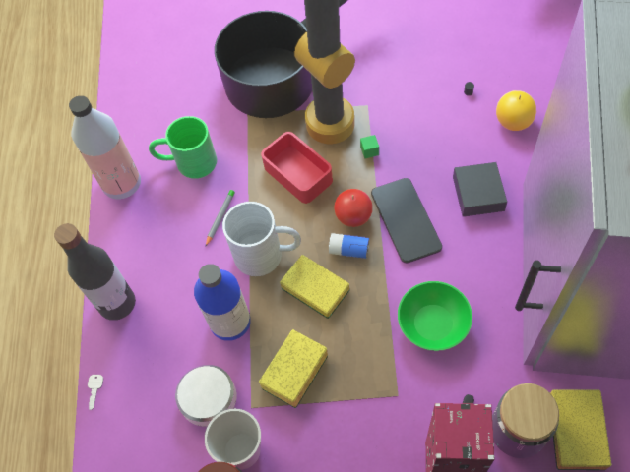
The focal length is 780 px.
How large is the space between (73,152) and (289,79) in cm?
134.5

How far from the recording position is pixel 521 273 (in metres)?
1.221

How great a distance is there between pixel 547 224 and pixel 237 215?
47.0 centimetres

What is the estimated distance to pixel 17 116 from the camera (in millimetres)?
2546

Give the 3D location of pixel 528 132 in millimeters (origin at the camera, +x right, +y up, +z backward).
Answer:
(375, 183, -1349)

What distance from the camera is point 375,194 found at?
1.298 meters

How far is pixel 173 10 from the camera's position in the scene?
154.0 cm

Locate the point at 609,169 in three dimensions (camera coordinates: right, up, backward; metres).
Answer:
(0.312, 0.070, -0.807)

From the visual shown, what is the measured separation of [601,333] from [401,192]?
16.94 inches

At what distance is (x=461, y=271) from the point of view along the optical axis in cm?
123.0

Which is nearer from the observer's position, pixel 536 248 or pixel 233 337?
pixel 536 248

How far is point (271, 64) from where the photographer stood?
1.451 m

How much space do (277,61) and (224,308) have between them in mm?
561

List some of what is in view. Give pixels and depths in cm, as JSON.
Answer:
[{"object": "jar", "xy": [525, 420], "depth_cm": 101.2}, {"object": "block", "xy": [369, 147], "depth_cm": 132.1}, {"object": "pot", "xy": [263, 61], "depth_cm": 145.6}, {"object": "box", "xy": [479, 189], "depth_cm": 126.4}]

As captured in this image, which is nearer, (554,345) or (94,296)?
(554,345)

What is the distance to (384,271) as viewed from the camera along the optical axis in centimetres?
123.7

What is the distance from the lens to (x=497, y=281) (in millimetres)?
1218
